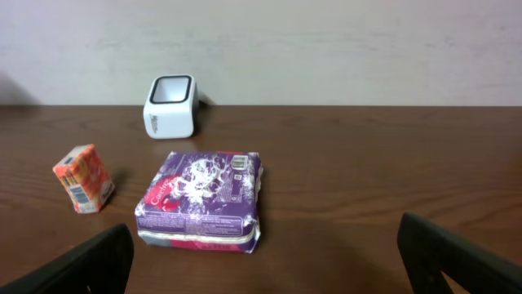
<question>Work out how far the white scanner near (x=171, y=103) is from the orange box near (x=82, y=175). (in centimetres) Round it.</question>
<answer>about 20 centimetres</answer>
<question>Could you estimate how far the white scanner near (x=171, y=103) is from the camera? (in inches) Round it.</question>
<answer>about 18 inches</answer>
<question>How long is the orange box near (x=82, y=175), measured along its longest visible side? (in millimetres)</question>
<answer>about 80 millimetres</answer>
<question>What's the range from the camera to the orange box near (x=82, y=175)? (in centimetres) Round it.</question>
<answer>about 31 centimetres</answer>
